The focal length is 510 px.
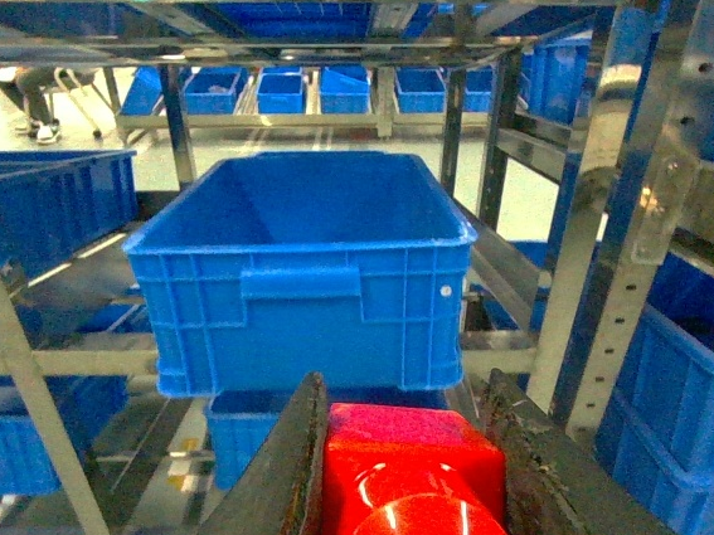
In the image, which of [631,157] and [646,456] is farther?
[646,456]

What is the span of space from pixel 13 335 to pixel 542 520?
0.698 metres

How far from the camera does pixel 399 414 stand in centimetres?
9.4

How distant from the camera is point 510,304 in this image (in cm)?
75.4

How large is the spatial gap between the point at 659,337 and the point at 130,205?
3.665ft

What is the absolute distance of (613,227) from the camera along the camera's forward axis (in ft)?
1.968

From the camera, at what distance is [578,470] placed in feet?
0.223

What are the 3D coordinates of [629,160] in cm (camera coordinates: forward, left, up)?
(56.7, -30.5, 12.0)

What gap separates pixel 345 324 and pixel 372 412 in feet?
1.273

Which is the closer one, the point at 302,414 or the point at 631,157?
the point at 302,414

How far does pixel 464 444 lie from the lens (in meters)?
0.082

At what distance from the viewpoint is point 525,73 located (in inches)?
45.06

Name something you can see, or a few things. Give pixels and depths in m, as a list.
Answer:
- royal-blue ribbed crate [305, 271]: 0.447 m
- red block [409, 491]: 0.073 m
- steel shelf [581, 220]: 0.534 m

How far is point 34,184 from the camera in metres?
0.838

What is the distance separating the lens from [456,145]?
47.07 inches

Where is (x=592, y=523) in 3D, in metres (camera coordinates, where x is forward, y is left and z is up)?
(0.061, -0.029, -0.032)

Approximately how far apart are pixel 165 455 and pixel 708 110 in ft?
3.646

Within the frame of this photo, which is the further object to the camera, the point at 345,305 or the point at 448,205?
the point at 448,205
